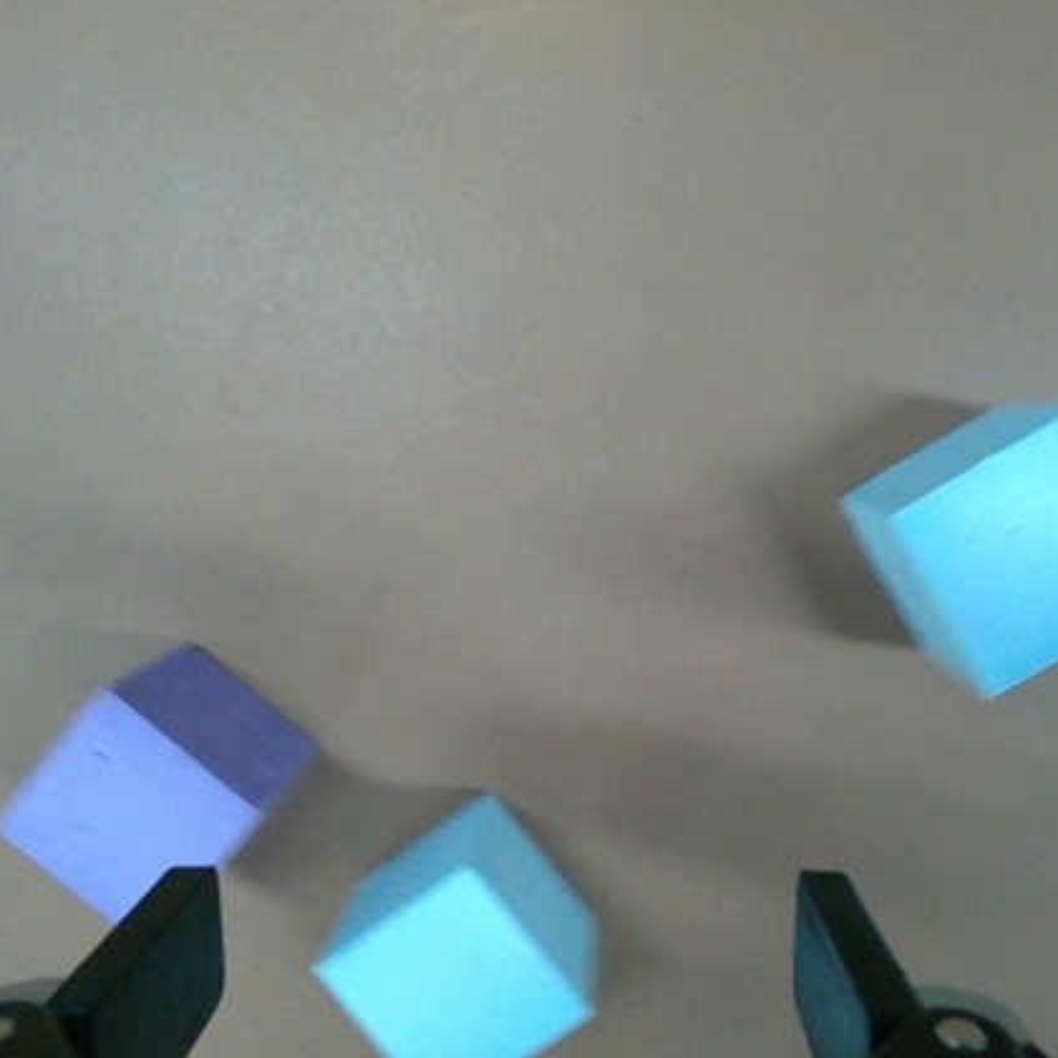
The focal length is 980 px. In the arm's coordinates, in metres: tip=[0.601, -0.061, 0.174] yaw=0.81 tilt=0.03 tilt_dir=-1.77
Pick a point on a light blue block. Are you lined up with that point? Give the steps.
Light blue block: pixel (457, 958)
Going straight down, the gripper lands at: (552, 690)
Error right in the image ≈ -0.028 m
Error up in the image ≈ -0.069 m
Image right, in the arm's axes = (cos(yaw), sin(yaw)) = (cos(0.81), sin(0.81)) = (0.689, 0.724)
Image up, in the arm's axes = (-sin(yaw), cos(yaw)) = (-0.724, 0.689)
Move = error right × image right + error up × image up = -0.028 × (0.689, 0.724) + (-0.069) × (-0.724, 0.689) = (0.031, -0.068) m
Target = tip + move = (0.601, -0.061) + (0.031, -0.068) = (0.632, -0.129) m
Distance to move = √(0.031² + (-0.068)²) = 0.075 m
Lined up (within 0.02 m)? 0.075 ≥ 0.02, so no
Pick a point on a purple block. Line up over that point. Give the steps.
Purple block: pixel (162, 779)
Going straight down, the gripper lands at: (552, 690)
Error right in the image ≈ -0.113 m
Error up in the image ≈ -0.013 m
Image right, in the arm's axes = (cos(yaw), sin(yaw)) = (cos(0.81), sin(0.81)) = (0.689, 0.724)
Image up, in the arm's axes = (-sin(yaw), cos(yaw)) = (-0.724, 0.689)
Move = error right × image right + error up × image up = -0.113 × (0.689, 0.724) + (-0.013) × (-0.724, 0.689) = (-0.068, -0.091) m
Target = tip + move = (0.601, -0.061) + (-0.068, -0.091) = (0.533, -0.152) m
Distance to move = √((-0.068)² + (-0.091)²) = 0.114 m
Lined up to begin with (within 0.02 m)? 0.114 ≥ 0.02, so no
